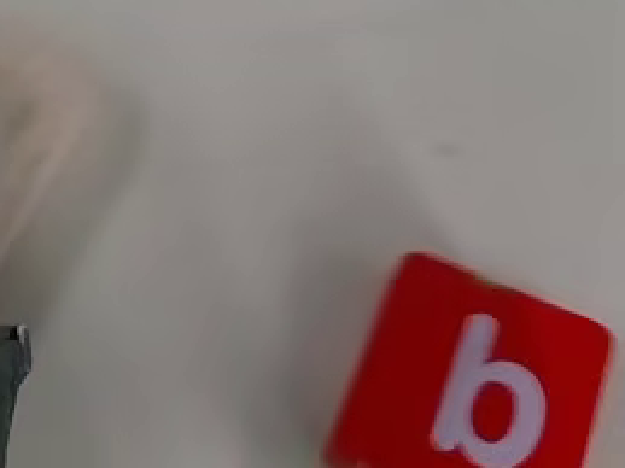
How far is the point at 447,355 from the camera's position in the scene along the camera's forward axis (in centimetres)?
13.8

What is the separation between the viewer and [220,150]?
6.18 inches

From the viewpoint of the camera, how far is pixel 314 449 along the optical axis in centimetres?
13.9

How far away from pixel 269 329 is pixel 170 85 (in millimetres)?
45

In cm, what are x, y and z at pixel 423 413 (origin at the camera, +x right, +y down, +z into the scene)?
(1.6, 2.6, 13.5)

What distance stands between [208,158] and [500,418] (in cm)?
6.2

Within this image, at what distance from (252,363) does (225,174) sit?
32 mm

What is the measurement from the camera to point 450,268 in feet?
0.471

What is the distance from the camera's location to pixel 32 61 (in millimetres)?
159

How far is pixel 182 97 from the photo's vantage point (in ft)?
0.524

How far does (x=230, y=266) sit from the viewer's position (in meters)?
0.150

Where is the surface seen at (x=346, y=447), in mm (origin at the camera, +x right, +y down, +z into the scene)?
(5, 30, 133)

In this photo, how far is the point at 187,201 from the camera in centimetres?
15.3

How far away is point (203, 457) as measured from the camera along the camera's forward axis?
13.7cm

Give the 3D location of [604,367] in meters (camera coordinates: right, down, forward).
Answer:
(0.042, 0.019, 0.138)

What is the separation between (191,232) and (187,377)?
0.024 m
